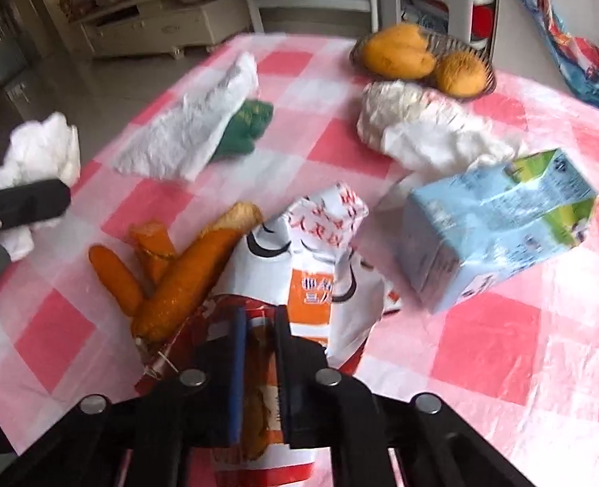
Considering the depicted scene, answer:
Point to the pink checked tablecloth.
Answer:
(547, 357)

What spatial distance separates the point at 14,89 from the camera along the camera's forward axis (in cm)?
226.4

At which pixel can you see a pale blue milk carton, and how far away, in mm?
[495,222], 124 mm

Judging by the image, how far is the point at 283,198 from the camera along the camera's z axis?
196 mm

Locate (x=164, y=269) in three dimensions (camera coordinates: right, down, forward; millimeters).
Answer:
(-68, 14, 153)

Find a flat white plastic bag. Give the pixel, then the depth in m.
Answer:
[193, 128], 0.211 m

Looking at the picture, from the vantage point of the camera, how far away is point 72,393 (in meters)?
0.130

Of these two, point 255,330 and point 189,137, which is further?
point 189,137

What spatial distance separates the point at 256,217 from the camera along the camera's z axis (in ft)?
0.561

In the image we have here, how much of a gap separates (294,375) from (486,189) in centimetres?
12.7

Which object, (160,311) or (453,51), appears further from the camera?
(453,51)

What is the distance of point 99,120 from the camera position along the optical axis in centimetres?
121.8

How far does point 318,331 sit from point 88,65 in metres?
2.831

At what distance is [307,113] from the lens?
246 mm

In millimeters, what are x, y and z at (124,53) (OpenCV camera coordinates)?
(-1101, -1253, 1598)

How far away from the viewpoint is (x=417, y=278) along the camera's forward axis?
0.142 metres

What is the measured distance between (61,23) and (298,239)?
4.082 m

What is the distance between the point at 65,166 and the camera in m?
0.110

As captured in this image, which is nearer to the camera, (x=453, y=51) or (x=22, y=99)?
(x=453, y=51)

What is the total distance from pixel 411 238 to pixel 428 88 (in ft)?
0.618
